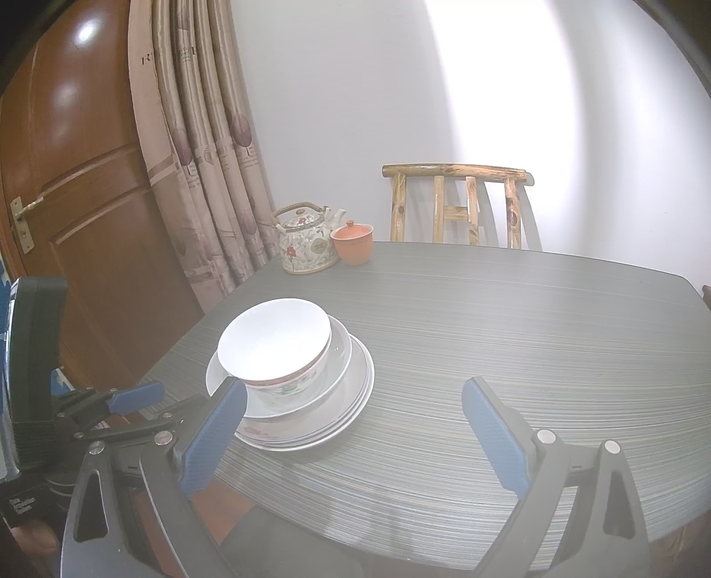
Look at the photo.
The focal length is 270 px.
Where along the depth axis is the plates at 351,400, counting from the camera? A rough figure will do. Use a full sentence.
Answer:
From where the picture was taken, the plates at 351,400 is about 10 inches away.
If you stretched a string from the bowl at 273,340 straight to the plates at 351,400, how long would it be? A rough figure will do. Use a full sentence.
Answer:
Measured point to point, the bowl at 273,340 and the plates at 351,400 are 4 inches apart.
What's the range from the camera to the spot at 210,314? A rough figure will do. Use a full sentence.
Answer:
The spot at 210,314 appears at a camera distance of 20 inches.
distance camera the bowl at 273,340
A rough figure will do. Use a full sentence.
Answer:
From where the picture was taken, the bowl at 273,340 is about 11 inches away.
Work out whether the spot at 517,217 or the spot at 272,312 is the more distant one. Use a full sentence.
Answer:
Comparing how far the spot at 517,217 and the spot at 272,312 are from the camera, the farther is the spot at 517,217.
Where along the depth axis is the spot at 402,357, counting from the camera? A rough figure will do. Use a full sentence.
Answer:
The spot at 402,357 lies at roughly 13 inches from the camera.
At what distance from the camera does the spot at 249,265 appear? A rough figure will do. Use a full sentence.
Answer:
Seen from the camera, the spot at 249,265 lies at a depth of 38 inches.
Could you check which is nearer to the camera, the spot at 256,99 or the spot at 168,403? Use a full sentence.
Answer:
Looking at the spot at 256,99 and the spot at 168,403, the camera sits closer to the spot at 168,403.
